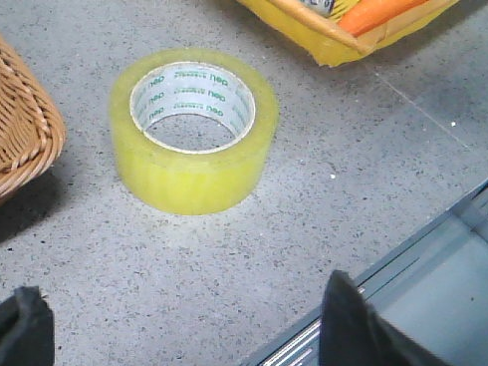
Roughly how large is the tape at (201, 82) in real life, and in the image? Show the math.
Physical size ≈ 11.7 cm
Opposite edges: (193, 49), (193, 213)
Size in the image = 213 - 49 = 164 px
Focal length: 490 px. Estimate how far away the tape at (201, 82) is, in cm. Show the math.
Distance from the camera = focal length · physical size / size in the image = 490 · 11.7 / 164 = 35.0 cm
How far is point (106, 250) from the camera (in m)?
0.311
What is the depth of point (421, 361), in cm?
8.4
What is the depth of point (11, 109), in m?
0.307
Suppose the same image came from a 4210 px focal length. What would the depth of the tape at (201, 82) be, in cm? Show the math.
Distance from the camera = focal length · physical size / size in the image = 4210 · 11.7 / 164 = 300.3 cm
